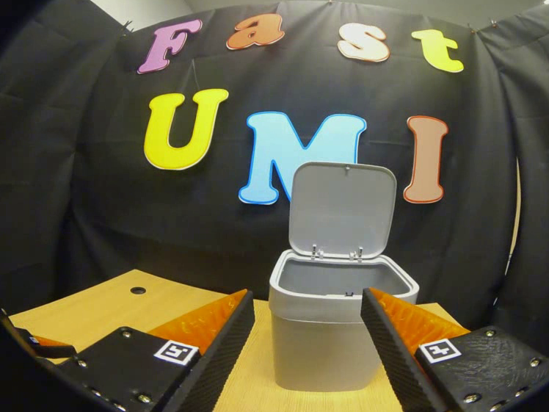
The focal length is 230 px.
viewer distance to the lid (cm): 41.0
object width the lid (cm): 18.8
